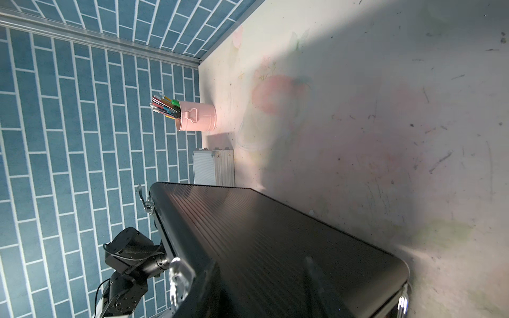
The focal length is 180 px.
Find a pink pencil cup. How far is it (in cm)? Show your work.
Position in the image: (197, 113)
Opposite edges: (181, 116), (215, 116)
Apparent span = 215 − 181 = 34 px
Actual span ≈ 11.0 cm
Distance from the camera = focal length × actual span / apparent span = 180 × 11.0 / 34 = 58.2 cm
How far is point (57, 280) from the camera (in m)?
0.569
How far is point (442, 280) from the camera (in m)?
0.193
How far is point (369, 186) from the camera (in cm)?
24.5
